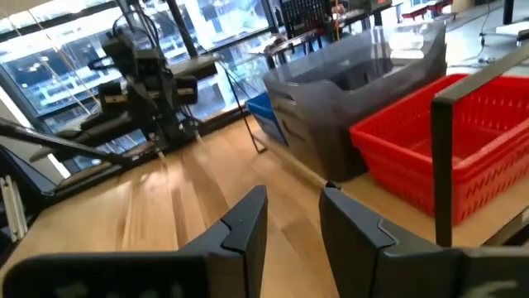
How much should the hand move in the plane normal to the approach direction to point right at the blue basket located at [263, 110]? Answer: 2.1 cm left / 3.5 cm down.
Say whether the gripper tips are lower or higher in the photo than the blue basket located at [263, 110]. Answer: Lower.
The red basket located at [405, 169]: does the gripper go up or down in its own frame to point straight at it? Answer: Down.
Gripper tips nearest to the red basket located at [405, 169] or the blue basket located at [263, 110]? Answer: The red basket.
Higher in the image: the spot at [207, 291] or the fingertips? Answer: The fingertips.
